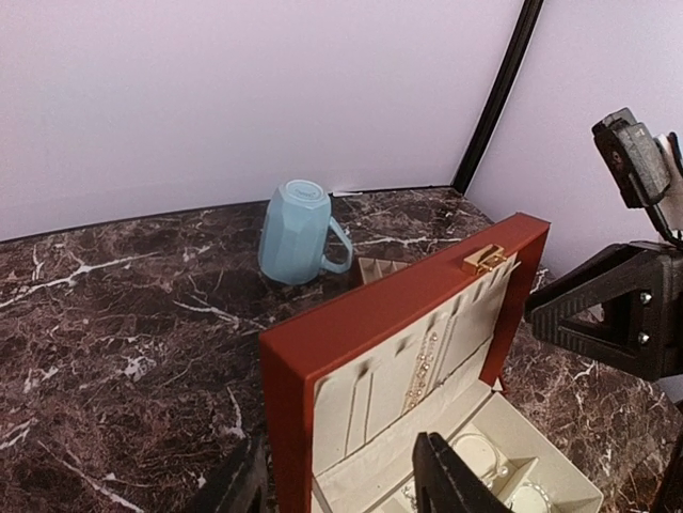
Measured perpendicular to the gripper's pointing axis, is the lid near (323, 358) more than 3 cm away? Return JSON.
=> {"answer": false}
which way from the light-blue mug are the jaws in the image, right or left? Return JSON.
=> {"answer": "right"}
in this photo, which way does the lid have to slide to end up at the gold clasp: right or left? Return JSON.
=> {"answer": "right"}
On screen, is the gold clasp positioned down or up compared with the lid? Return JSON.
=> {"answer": "up"}
